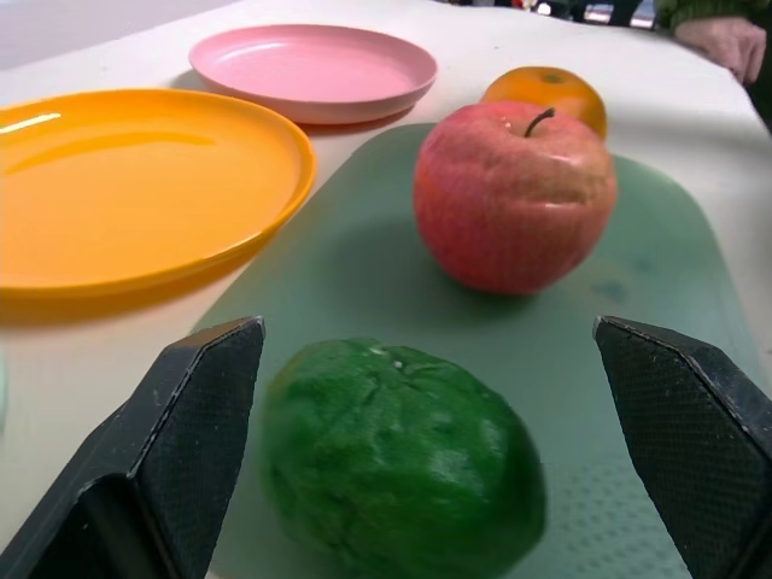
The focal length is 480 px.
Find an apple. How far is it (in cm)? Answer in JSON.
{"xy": [516, 194], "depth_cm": 16.5}
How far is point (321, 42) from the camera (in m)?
0.469
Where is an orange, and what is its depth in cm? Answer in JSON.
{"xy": [544, 92], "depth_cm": 25.6}
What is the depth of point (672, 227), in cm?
26.4
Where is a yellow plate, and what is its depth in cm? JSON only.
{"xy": [133, 181], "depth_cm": 26.8}
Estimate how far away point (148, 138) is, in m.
0.303
